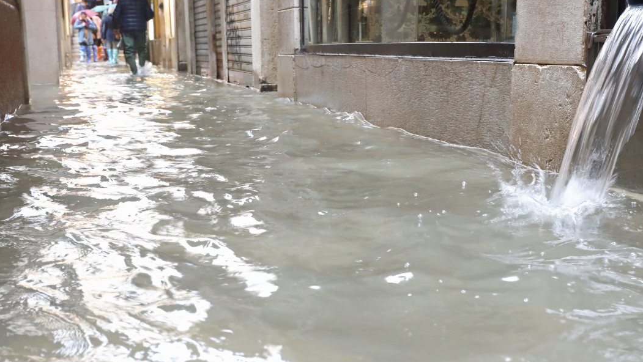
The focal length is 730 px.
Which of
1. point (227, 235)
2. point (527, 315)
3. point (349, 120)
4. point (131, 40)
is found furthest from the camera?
point (131, 40)

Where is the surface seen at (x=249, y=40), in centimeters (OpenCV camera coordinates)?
(-121, -241, 1270)

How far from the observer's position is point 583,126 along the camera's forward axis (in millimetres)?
3740

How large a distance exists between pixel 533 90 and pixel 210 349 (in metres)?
3.10

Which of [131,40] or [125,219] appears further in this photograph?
[131,40]

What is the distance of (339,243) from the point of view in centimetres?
298

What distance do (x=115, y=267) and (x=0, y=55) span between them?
19.5 ft

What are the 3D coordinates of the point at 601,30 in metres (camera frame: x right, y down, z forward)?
(1.54, -0.83, 3.94)

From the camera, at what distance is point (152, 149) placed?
5673mm

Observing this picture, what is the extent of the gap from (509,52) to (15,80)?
6.40 m

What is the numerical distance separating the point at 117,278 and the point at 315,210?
3.92ft

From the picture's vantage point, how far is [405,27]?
6.85m

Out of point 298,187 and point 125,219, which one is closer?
point 125,219

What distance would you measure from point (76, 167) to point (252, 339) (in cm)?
318

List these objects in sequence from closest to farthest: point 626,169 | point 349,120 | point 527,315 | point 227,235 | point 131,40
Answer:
1. point 527,315
2. point 227,235
3. point 626,169
4. point 349,120
5. point 131,40

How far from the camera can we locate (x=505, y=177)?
13.9ft

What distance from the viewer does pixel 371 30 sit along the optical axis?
7.53 meters

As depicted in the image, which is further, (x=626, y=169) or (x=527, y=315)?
(x=626, y=169)

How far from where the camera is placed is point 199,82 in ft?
51.5

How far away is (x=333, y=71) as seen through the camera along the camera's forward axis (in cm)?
833

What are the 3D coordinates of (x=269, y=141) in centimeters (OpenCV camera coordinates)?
(-42, -32, 600)

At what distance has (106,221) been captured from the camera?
3399 mm

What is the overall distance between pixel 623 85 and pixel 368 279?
1.79 meters
